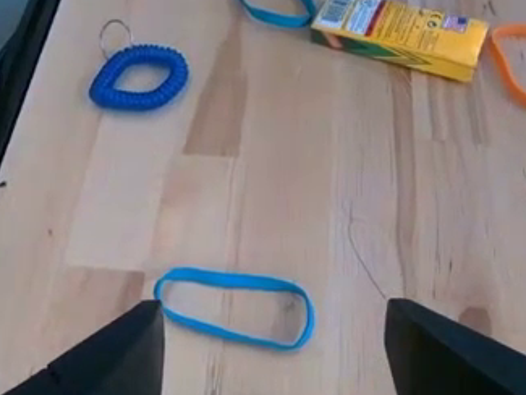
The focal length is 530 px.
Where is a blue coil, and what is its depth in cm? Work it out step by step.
Position in the image: (151, 55)
Edge pixels: (96, 77), (186, 77)
Apparent span = 186 - 96 = 90 px
Physical span ≈ 5.3 cm
Depth = focal length · physical span / apparent span = 530 · 5.3 / 90 = 31.2 cm
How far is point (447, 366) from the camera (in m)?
0.081
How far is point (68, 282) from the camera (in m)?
0.261
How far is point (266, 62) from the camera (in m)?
0.315
